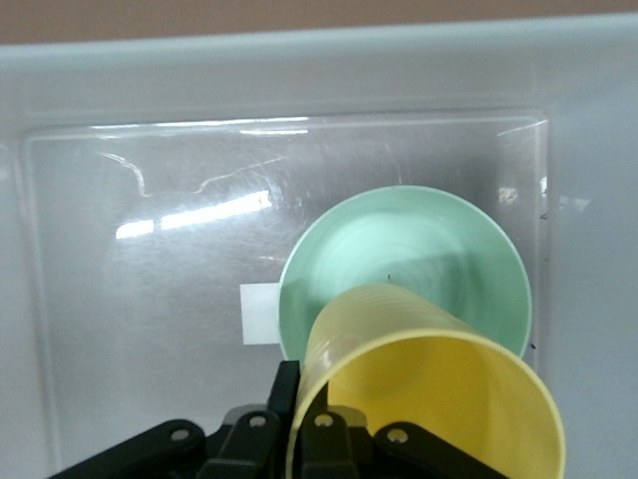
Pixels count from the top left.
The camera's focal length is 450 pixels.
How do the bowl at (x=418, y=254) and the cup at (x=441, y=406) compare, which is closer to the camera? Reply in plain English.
The closer one is the cup.
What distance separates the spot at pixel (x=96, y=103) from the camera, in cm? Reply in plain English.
Roughly 21.1 centimeters.
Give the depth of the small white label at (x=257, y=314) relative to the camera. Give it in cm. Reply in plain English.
That's 25.8 centimeters.
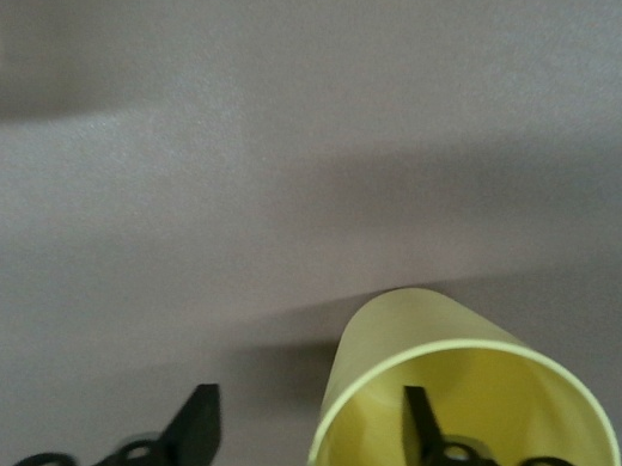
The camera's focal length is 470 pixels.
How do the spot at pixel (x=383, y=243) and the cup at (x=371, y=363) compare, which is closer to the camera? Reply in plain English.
The closer one is the cup at (x=371, y=363).
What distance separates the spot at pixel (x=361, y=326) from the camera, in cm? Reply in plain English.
Roughly 15.6 centimeters.
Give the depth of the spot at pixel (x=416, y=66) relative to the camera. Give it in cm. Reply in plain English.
That's 17.3 centimeters.
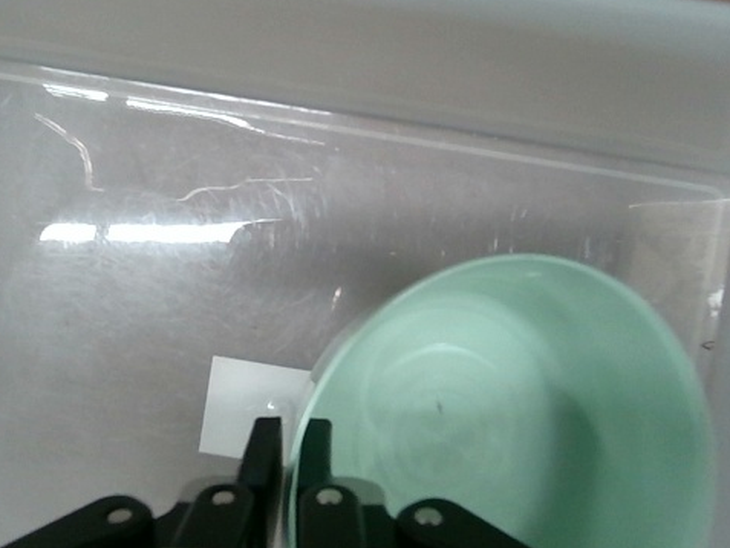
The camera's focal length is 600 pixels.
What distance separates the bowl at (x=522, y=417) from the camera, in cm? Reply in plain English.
Roughly 20.2 centimeters.
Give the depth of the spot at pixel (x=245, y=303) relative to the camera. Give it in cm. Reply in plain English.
That's 21.2 centimeters.
